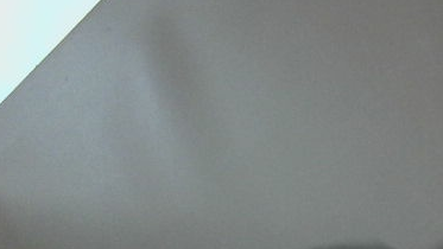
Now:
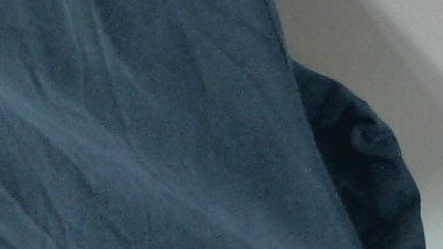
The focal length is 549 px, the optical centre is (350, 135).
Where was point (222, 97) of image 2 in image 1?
out of view
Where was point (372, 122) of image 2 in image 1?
out of view
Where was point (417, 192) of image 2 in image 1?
out of view
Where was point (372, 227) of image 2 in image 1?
out of view
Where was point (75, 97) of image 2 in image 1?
out of view
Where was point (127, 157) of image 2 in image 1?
out of view
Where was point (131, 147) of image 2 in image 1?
out of view
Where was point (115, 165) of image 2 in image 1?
out of view
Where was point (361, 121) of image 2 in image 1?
out of view
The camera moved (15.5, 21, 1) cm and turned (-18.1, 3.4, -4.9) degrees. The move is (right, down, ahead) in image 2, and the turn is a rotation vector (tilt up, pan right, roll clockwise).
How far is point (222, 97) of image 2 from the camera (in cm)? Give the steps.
Match in image 1: out of view, so can't triangulate
Depth ≈ 19.5 cm
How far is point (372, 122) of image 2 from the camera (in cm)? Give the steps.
Match in image 1: out of view, so can't triangulate
Depth ≈ 18.1 cm
